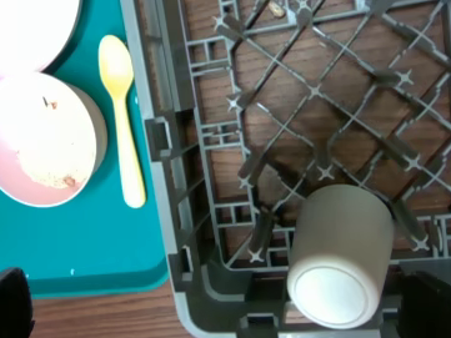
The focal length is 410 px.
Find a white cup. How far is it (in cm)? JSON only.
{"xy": [346, 227], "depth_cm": 26.8}
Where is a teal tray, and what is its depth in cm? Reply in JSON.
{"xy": [85, 246], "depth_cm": 41.5}
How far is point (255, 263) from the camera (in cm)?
36.4
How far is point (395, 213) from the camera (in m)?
0.307
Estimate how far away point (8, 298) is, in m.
0.085
